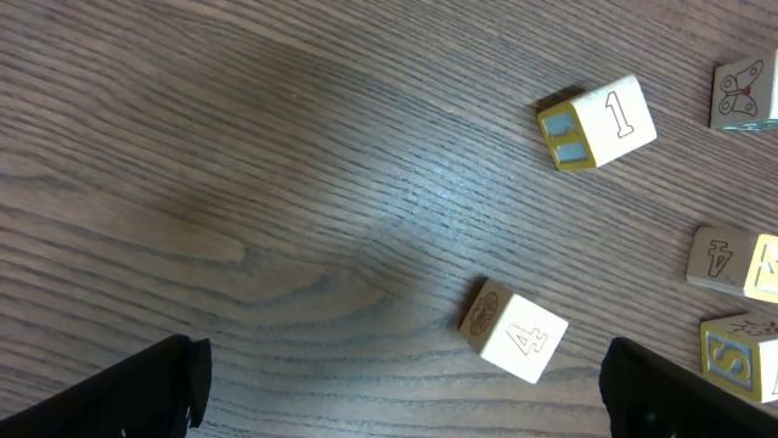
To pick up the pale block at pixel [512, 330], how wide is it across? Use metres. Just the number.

0.038

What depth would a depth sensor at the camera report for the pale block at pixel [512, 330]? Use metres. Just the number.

0.162

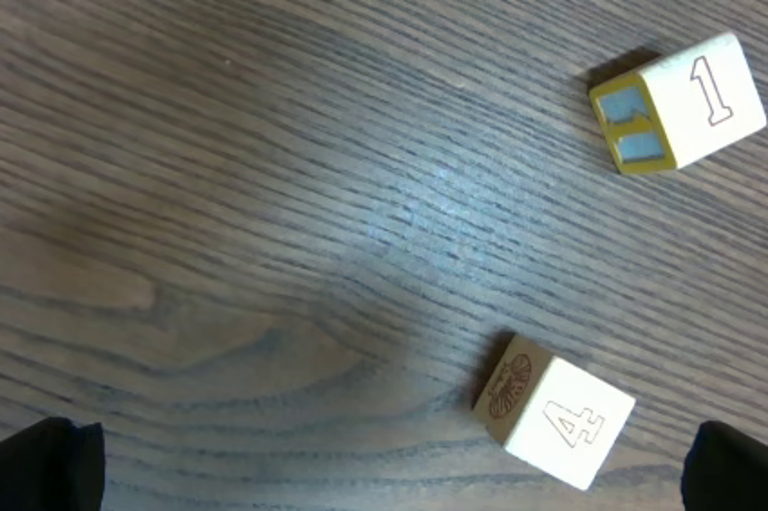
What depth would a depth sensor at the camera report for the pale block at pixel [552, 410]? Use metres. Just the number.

0.162

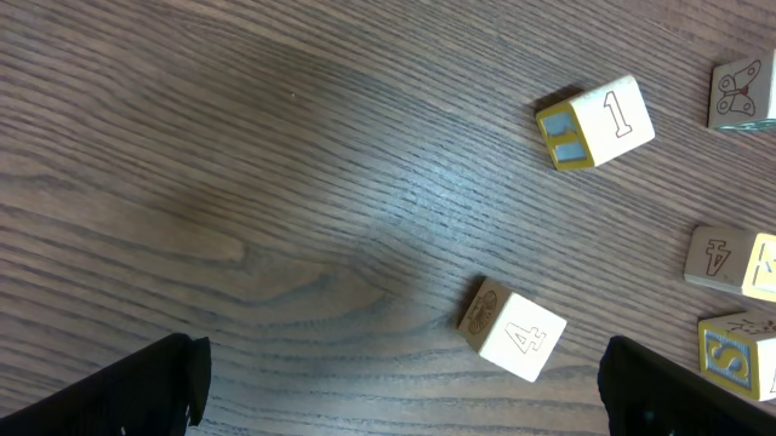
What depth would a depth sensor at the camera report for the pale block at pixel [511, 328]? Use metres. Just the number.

0.162

